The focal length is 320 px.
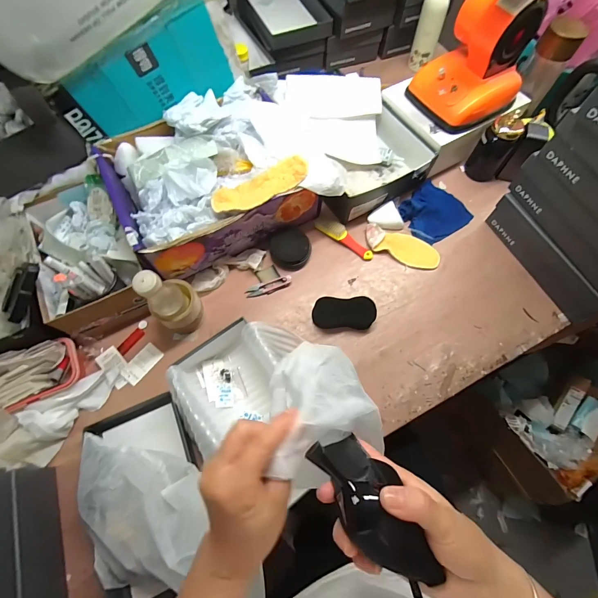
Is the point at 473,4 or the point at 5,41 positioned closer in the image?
the point at 5,41

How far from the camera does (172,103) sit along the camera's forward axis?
69.4 cm

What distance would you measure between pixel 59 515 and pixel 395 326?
2.297 ft

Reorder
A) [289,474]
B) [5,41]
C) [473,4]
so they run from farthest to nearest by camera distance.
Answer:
[473,4]
[5,41]
[289,474]

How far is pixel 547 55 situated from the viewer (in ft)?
2.38

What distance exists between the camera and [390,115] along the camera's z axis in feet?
2.68

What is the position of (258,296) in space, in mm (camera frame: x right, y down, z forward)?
(-90, -6, 703)

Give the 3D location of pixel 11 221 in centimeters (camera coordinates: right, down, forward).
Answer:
(-54.6, -14.8, 60.5)

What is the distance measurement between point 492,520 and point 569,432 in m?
0.44

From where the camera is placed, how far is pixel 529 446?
836mm

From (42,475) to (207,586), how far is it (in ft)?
1.53

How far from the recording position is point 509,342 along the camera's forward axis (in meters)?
0.66

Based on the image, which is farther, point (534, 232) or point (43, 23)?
point (534, 232)

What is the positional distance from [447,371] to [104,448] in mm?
635

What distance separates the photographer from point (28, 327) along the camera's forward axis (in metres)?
0.57

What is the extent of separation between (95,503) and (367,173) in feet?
2.83

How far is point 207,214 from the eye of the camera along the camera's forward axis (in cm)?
61.3

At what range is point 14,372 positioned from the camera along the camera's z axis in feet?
1.87

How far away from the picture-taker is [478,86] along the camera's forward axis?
0.69 meters

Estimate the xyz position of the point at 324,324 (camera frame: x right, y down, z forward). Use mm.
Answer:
(54, 54, 675)

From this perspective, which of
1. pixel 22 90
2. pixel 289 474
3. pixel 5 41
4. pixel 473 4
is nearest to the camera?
pixel 289 474

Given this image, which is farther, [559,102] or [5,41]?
[559,102]

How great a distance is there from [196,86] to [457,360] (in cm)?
79.8
